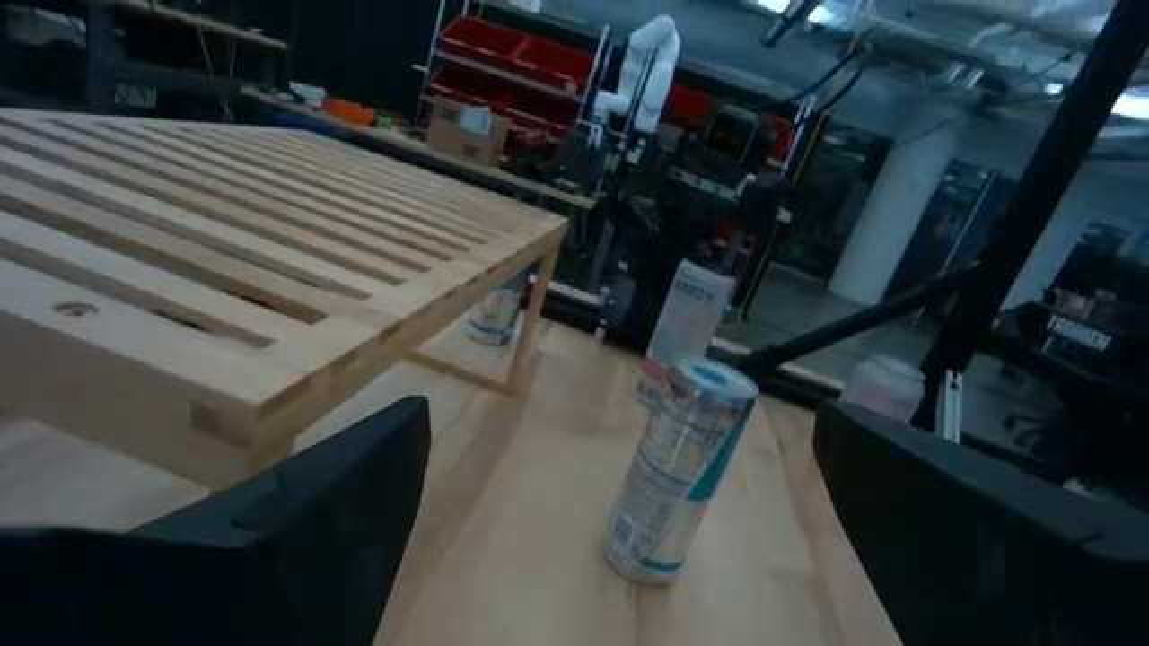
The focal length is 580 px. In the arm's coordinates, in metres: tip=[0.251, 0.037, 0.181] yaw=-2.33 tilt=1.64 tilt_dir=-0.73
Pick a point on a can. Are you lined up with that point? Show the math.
Can: pixel (695, 424)
Going straight down, the gripper lands at: (585, 546)
Error right in the image: about 0.079 m
Error up in the image: about 0.194 m
Image right, in the arm's axes = (cos(yaw), sin(yaw)) = (cos(-2.33), sin(-2.33)) = (-0.688, -0.725)
Image up, in the arm's axes = (-sin(yaw), cos(yaw)) = (0.725, -0.688)
Move = error right * image right + error up * image up = 0.079 * (-0.688, -0.725) + 0.194 * (0.725, -0.688) = (0.086, -0.191) m
Target = tip + move = (0.251, 0.037) + (0.086, -0.191) = (0.337, -0.154) m
Length of the move = sqrt(0.086^2 + (-0.191)^2) = 0.209 m
Lined up (within 0.02 m)? 0.209 >= 0.02, so no
